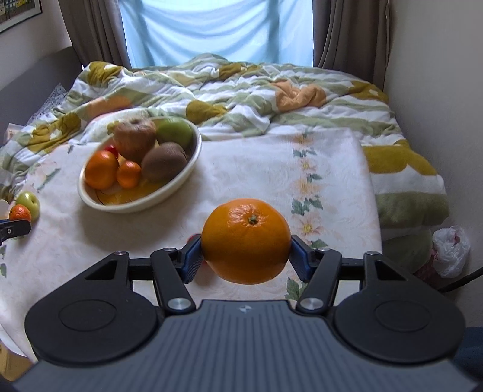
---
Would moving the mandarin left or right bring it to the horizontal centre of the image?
right

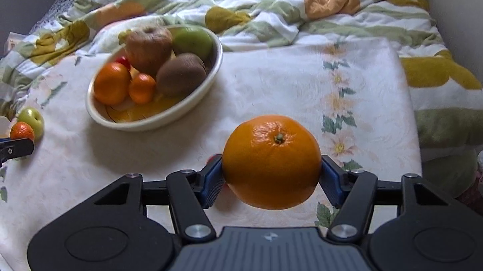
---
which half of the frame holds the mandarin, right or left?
left

